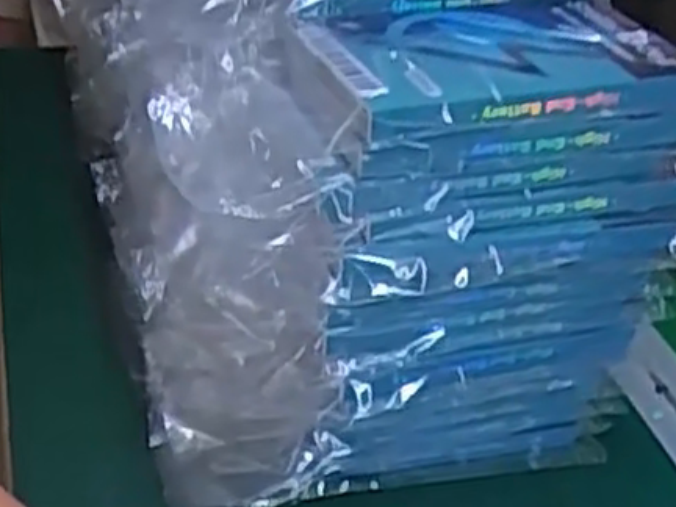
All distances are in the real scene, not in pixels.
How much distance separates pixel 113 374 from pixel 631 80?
0.801 metres

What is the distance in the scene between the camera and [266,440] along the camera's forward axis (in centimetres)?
41.1

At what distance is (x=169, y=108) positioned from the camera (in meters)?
0.381

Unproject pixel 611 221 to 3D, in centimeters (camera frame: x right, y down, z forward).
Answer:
(9.9, -1.2, 39.2)

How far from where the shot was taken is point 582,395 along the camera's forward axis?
0.463 m

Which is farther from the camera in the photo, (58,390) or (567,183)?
(58,390)

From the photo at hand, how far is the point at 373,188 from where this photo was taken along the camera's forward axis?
0.348 m

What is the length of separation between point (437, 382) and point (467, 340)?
0.021 m

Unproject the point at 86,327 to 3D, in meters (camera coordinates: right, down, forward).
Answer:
(-0.257, 0.076, 1.058)

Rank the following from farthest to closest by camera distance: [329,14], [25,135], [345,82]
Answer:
[25,135] > [329,14] > [345,82]

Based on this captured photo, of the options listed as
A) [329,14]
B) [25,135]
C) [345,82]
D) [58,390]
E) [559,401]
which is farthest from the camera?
[58,390]

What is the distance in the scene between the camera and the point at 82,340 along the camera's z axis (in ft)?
3.510

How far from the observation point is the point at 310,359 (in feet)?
1.287

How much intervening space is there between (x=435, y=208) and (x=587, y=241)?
0.068 m

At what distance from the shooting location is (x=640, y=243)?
39.5 cm

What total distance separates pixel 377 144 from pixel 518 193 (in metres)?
0.064

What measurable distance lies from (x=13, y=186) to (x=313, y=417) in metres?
0.667

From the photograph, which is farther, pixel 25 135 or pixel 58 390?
pixel 58 390

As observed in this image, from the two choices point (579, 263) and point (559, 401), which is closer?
point (579, 263)

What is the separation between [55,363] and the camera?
109.3 cm

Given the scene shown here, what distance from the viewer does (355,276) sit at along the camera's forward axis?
363 mm

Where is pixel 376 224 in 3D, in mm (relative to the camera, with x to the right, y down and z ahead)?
(13, -10, 357)

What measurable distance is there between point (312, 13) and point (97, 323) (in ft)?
2.393
